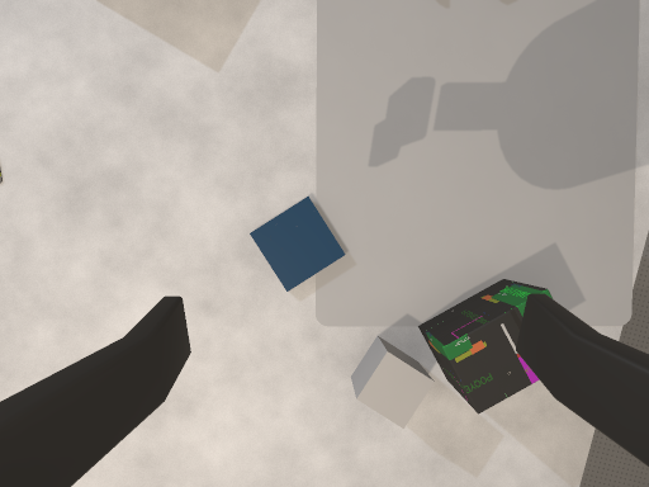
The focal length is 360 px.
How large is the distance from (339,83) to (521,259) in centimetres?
18.5

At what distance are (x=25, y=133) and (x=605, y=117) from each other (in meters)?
0.418

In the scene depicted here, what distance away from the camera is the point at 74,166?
0.835 ft

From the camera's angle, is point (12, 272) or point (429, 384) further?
point (12, 272)

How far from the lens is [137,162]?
0.839 ft

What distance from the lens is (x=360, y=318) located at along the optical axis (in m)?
0.262

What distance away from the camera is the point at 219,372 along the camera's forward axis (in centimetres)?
26.1

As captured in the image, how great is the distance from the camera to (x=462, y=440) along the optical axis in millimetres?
267

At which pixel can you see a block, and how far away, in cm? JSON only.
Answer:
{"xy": [391, 382], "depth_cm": 22.8}

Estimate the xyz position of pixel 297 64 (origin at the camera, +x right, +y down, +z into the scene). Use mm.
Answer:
(-20, -129, 257)

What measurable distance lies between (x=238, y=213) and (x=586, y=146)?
259 millimetres

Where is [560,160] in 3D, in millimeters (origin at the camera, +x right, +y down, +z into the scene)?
(174, -61, 264)

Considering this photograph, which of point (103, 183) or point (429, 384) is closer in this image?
point (429, 384)

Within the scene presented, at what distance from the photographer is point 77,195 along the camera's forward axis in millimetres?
255

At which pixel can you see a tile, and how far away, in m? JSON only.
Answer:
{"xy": [297, 244], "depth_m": 0.255}

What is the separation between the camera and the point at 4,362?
25.6 centimetres

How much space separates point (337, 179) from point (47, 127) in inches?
8.20

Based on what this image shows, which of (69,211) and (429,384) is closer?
(429,384)

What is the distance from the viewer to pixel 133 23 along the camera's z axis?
0.832ft

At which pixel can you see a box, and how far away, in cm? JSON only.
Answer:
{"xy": [483, 344], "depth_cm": 21.3}
